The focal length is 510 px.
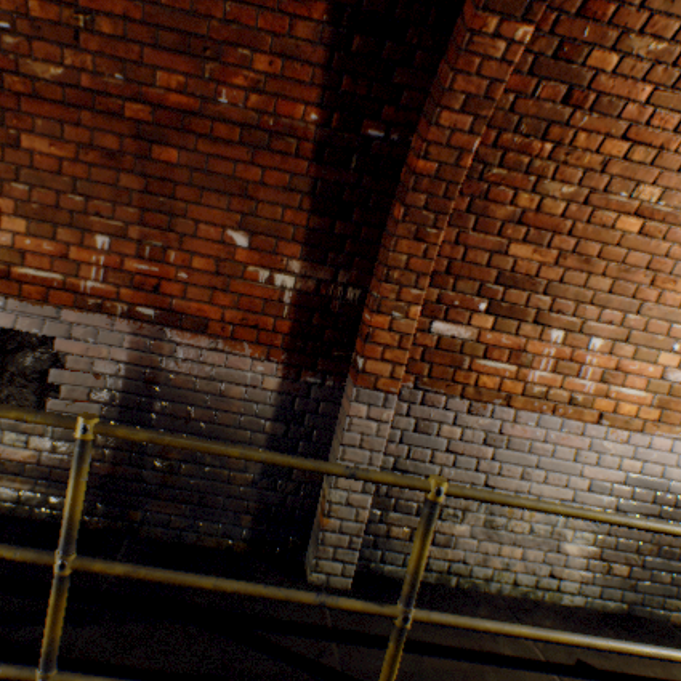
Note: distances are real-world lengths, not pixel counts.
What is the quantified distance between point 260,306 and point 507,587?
2.55 metres

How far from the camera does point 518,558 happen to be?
3.65 meters

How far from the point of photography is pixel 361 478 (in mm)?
1843

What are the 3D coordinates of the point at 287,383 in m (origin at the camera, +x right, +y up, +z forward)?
(-0.34, -0.27, 3.18)

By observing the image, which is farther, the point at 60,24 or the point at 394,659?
the point at 60,24

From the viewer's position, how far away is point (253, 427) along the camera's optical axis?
3201 mm

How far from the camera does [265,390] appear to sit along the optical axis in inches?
125

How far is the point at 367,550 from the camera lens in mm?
3468

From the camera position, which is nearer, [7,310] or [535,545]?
[7,310]

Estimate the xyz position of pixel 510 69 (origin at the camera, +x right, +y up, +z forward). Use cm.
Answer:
(75, 123, 239)

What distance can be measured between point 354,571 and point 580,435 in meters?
1.73

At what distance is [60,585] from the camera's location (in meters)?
1.72

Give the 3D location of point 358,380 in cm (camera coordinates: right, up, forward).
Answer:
(9, -23, 302)

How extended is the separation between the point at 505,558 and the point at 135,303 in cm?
295

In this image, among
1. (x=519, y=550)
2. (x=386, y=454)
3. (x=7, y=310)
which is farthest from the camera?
(x=519, y=550)

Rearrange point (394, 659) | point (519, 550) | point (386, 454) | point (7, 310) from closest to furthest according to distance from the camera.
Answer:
point (394, 659) → point (7, 310) → point (386, 454) → point (519, 550)

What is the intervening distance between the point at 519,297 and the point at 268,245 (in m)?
1.57

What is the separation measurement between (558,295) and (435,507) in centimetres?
192

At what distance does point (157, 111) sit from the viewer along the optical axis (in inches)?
103

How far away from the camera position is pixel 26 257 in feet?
9.15

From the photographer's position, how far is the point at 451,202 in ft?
9.11

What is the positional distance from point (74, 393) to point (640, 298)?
3508 millimetres

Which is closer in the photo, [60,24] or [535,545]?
[60,24]
